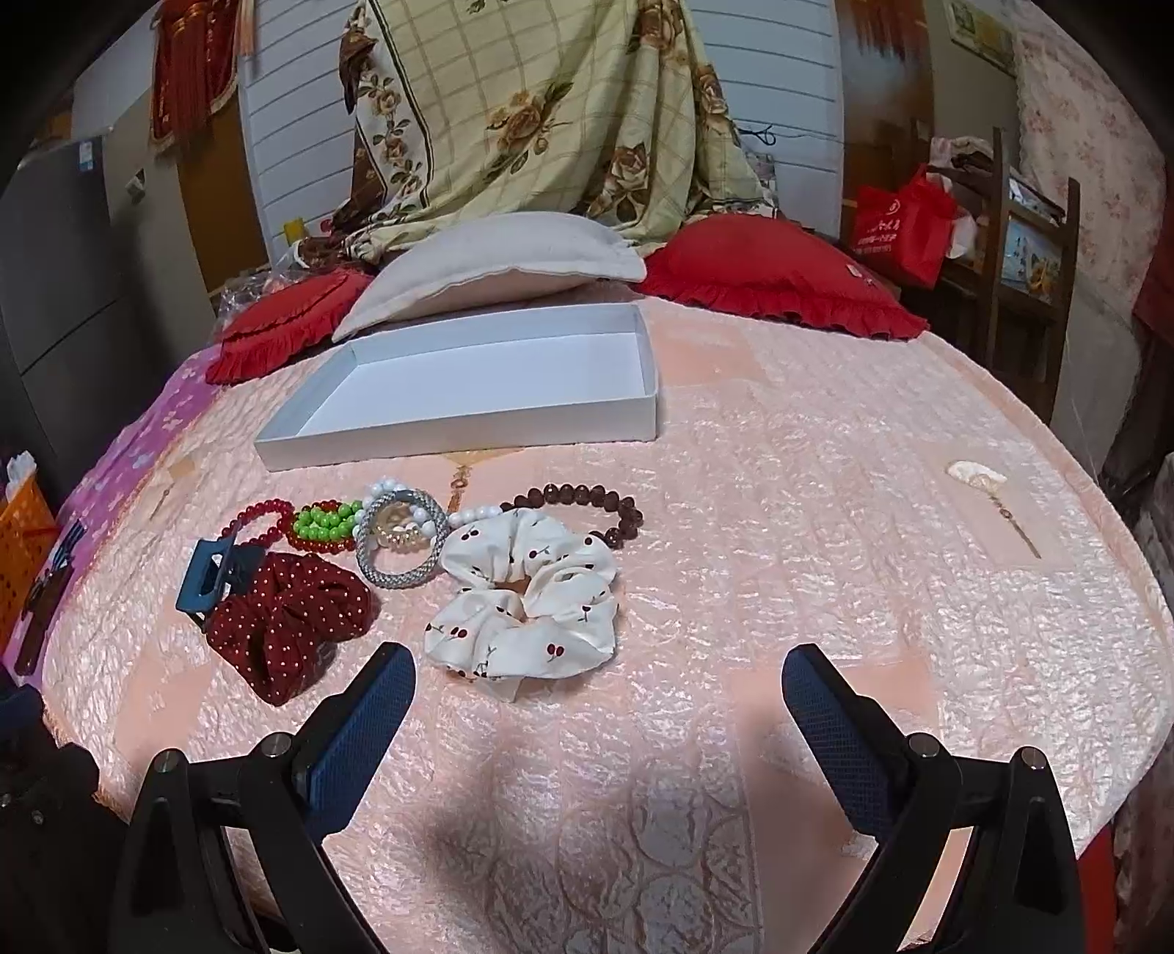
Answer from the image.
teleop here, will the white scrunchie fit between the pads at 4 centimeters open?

no

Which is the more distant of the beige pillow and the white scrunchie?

beige pillow

